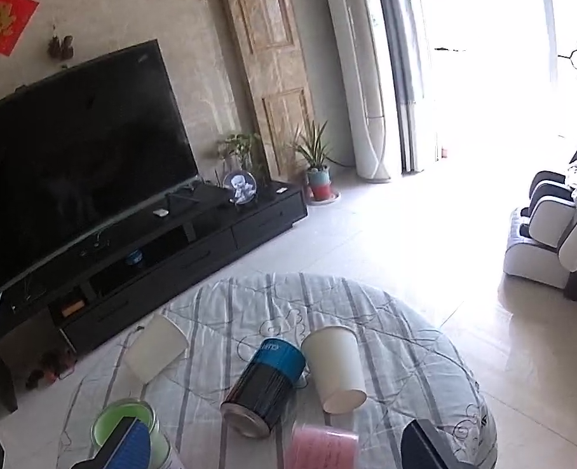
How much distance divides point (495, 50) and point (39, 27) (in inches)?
119.50

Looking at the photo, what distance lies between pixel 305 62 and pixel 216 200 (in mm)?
1310

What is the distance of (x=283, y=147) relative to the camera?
8.737ft

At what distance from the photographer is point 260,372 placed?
0.435 m

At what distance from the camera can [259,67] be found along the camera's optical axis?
7.724 ft

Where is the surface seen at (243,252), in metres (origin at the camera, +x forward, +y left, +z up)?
(2.238, 0.255, -0.104)

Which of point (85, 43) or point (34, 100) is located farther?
point (85, 43)

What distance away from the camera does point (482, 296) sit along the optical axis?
161.2 centimetres

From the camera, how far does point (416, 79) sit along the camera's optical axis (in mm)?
2720

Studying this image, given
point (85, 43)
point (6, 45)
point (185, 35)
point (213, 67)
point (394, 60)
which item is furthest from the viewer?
point (394, 60)

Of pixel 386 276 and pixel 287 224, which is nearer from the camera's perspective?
pixel 386 276

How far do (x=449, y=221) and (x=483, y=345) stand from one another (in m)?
1.042

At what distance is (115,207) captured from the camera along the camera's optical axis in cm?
191.4

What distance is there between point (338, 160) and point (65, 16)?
7.391 ft

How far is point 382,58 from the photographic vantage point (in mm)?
2542

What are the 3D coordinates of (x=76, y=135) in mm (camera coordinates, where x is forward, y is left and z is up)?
(1677, 1005, 530)

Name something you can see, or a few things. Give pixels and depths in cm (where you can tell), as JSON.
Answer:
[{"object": "dark blue can", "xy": [263, 387], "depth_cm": 41.9}, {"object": "pink cup", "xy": [321, 454], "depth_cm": 33.1}, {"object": "green-and-pink cup", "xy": [154, 458]}]

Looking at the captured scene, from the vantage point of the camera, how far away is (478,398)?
1.394ft
